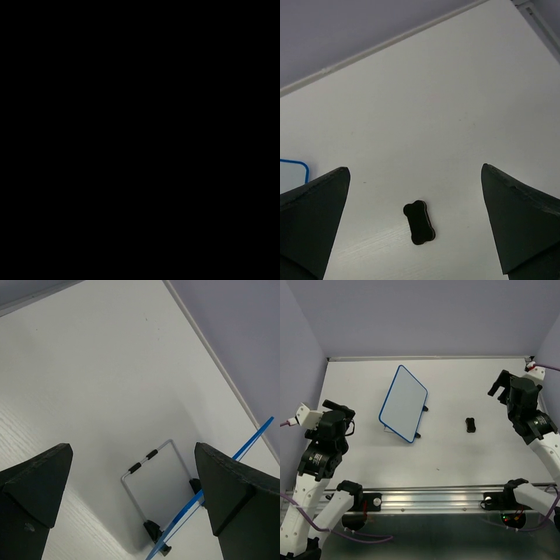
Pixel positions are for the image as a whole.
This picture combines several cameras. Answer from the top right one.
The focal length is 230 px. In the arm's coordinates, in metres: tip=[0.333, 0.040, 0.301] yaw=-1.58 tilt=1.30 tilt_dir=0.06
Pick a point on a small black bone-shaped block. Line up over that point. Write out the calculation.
Small black bone-shaped block: pixel (419, 222)
Going straight down, the gripper lands at: (462, 215)
Error right in the picture ≈ -0.073 m
Error up in the picture ≈ -0.008 m
Picture right, in the arm's axes = (cos(yaw), sin(yaw)) = (cos(-1.58), sin(-1.58)) = (-0.009, -1.000)
Picture up, in the arm's axes = (-sin(yaw), cos(yaw)) = (1.000, -0.009)
Move = error right × picture right + error up × picture up = -0.073 × (-0.009, -1.000) + (-0.008) × (1.000, -0.009) = (-0.007, 0.073) m
Target = tip + move = (0.333, 0.040) + (-0.007, 0.073) = (0.326, 0.113) m
Distance to move = √((-0.007)² + 0.073²) = 0.073 m
Lined up before moving (within 0.02 m)? 0.073 ≥ 0.02, so no
